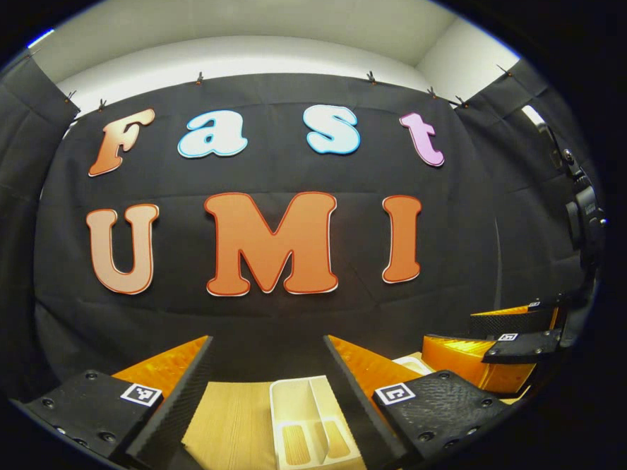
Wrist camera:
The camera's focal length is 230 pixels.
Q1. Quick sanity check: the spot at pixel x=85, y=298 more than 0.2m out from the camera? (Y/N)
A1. Y

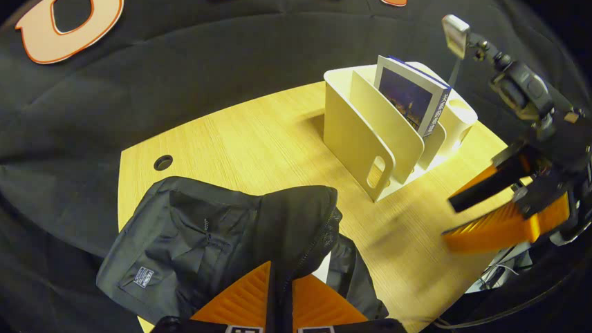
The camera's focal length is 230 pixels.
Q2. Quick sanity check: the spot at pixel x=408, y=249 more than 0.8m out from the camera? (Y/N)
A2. N

